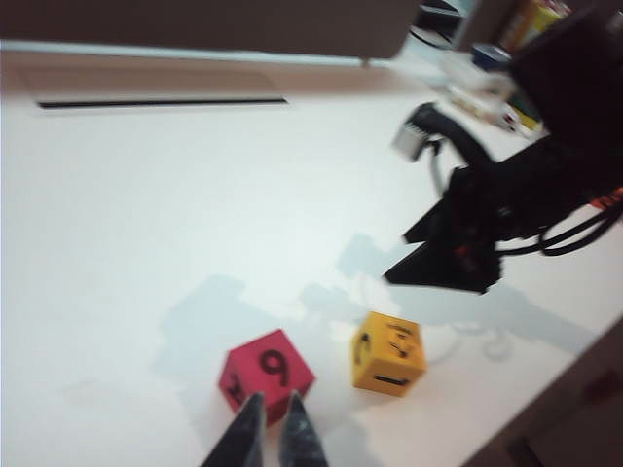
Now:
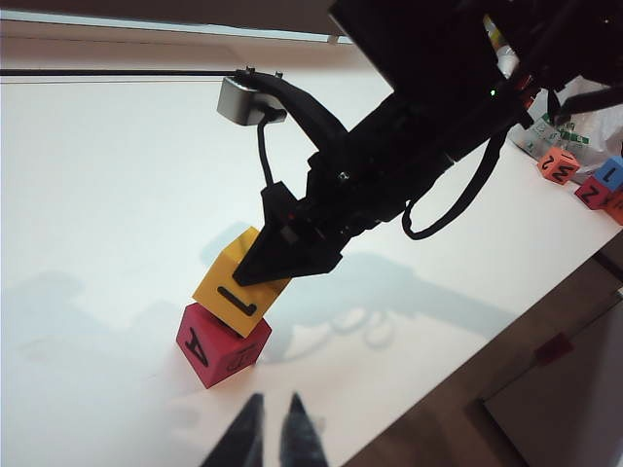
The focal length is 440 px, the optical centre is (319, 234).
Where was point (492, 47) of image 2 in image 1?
moved
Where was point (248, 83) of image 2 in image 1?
moved
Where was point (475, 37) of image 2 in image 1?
moved
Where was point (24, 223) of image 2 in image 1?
[61, 257]
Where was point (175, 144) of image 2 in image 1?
[210, 173]
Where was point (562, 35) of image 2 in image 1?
moved
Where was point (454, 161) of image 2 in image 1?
moved
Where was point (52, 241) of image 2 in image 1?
[87, 276]
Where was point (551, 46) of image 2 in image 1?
moved
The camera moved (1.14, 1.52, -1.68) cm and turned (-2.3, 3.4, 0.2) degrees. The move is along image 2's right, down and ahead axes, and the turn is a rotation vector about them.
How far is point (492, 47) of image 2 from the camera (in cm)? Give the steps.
In image 1: it moved, so can't triangulate
Depth by eye: about 22.4 cm
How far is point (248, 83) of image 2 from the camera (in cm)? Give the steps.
In image 1: it moved, so can't triangulate
Depth by eye: about 28.0 cm
